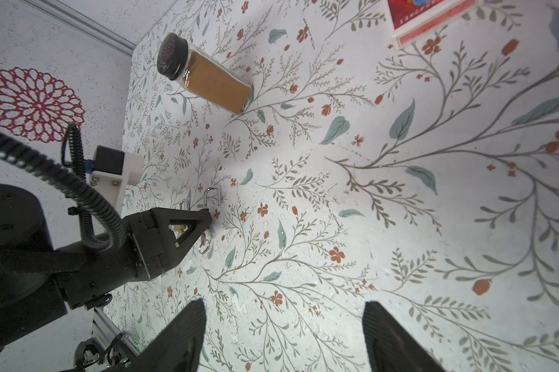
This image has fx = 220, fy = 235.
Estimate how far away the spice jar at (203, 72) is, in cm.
24.3
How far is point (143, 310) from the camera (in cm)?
44.1
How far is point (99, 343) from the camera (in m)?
0.558
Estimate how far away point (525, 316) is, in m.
0.131
